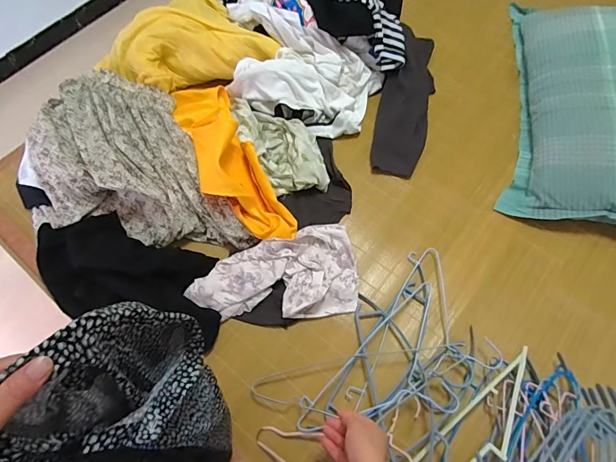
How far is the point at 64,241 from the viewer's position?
2.585ft

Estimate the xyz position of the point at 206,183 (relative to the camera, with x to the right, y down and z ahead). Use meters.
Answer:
(-0.209, -0.099, 0.789)

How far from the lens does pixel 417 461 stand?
66.5 centimetres

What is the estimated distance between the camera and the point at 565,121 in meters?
0.876

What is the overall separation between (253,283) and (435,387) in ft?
1.299

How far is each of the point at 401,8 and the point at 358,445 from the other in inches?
45.34

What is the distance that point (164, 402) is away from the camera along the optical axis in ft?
1.411

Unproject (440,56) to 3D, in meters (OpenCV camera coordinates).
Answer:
(0.362, -0.479, 1.066)

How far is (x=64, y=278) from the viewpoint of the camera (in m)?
0.765

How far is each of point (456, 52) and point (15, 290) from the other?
174.4cm

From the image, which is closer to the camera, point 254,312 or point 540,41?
point 254,312

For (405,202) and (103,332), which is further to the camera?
(405,202)

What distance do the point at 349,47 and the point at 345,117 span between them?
183 millimetres

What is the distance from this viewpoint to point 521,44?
104.8 cm

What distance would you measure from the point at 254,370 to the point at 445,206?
550mm

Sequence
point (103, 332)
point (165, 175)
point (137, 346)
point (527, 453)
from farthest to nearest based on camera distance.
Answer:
point (165, 175) → point (527, 453) → point (137, 346) → point (103, 332)

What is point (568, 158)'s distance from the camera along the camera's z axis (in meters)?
0.844

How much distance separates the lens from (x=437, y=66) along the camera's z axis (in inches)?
41.14

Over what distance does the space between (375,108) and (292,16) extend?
29.7cm

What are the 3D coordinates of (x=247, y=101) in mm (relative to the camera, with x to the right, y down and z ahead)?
(-149, -317, 937)

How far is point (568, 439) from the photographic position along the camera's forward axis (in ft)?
2.062

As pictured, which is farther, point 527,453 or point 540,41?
point 540,41

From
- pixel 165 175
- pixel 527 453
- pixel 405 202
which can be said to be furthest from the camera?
pixel 405 202
